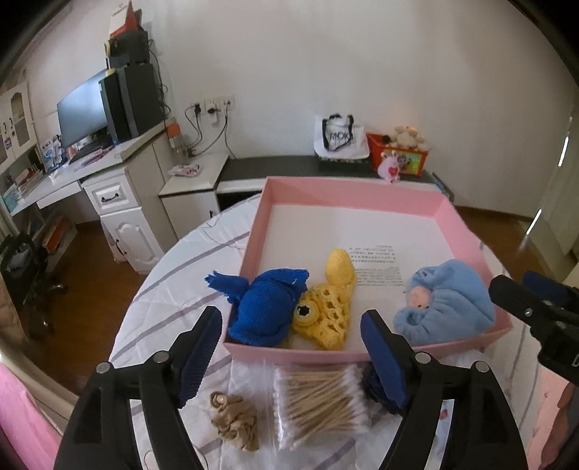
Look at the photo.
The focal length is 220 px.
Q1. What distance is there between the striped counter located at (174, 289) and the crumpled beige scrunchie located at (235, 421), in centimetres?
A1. Straight line: 17.2 cm.

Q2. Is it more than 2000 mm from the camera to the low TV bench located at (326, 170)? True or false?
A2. False

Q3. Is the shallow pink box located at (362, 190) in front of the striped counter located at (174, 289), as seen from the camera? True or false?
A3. False

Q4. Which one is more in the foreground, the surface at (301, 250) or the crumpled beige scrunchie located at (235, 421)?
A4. The crumpled beige scrunchie located at (235, 421) is nearer.

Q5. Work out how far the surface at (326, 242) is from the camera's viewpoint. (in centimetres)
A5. 30.0 cm, roughly.

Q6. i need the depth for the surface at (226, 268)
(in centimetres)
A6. Maybe 27.5 cm.

